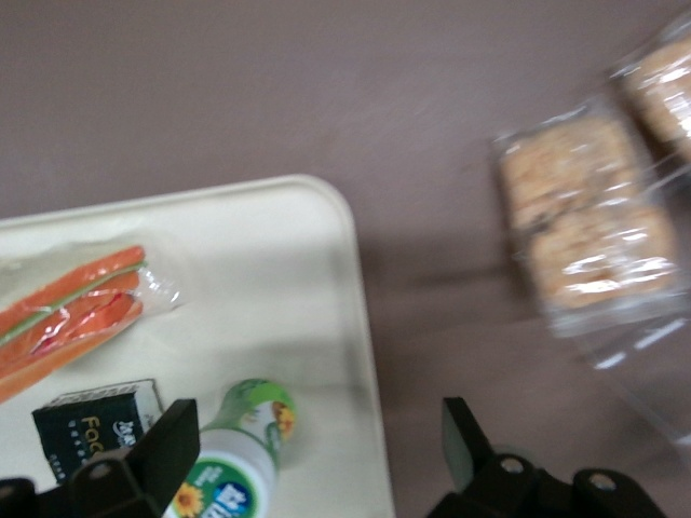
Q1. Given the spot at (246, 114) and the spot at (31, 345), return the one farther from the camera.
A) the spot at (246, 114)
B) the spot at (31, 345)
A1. A

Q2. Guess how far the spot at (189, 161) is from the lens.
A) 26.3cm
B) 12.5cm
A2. A

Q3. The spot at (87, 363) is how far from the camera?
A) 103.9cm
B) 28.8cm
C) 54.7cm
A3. B

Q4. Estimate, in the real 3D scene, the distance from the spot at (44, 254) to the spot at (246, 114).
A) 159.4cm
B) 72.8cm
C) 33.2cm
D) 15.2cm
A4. D

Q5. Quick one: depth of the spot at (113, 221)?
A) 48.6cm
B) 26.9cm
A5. B

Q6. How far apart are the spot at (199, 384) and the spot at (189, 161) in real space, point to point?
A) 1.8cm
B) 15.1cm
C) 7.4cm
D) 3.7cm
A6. B

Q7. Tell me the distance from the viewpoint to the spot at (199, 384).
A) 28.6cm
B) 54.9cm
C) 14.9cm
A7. A

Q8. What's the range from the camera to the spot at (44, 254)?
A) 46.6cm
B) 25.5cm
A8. B

